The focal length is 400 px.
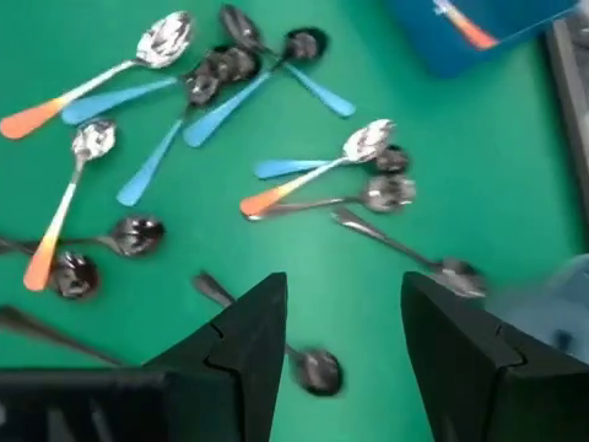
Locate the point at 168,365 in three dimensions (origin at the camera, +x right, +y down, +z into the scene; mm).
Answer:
(-19, 22, 61)

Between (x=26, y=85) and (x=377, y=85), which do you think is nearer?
(x=26, y=85)

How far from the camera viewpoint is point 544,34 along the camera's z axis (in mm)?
512

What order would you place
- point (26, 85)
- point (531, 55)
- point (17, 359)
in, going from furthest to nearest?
point (531, 55) > point (26, 85) > point (17, 359)

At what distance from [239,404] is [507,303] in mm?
383

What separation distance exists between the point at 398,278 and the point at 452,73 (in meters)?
0.246

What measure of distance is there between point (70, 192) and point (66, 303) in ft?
0.327

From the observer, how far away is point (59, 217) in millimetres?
355

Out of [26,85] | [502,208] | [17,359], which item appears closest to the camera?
[17,359]

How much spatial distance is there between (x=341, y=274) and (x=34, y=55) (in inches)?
14.34

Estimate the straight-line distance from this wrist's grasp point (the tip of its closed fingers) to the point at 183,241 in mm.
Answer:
288

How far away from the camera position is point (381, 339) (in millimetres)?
385

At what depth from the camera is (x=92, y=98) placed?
0.382m

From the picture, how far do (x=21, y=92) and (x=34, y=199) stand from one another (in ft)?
0.347

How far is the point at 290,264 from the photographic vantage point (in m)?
0.386

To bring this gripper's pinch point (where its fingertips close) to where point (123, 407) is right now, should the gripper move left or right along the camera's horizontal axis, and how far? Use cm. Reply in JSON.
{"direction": "left", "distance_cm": 2.8}

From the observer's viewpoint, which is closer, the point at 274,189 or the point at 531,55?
the point at 274,189

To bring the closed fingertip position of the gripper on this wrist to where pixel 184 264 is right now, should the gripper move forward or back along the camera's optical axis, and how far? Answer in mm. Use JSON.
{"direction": "forward", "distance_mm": 260}

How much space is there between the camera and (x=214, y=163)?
0.395 m

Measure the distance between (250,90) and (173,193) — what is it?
5.20 inches

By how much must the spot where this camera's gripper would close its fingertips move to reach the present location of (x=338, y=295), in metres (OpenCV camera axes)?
(0.030, 0.053, 0.279)

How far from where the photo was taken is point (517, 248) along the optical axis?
43.5cm

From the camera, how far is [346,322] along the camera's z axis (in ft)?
1.256

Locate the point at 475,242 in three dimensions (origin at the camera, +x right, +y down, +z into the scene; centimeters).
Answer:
(19.6, 2.3, 42.7)

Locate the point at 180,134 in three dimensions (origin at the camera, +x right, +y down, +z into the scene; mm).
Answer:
(-111, -85, 395)

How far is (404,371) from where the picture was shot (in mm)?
382

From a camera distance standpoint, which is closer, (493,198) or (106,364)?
(106,364)
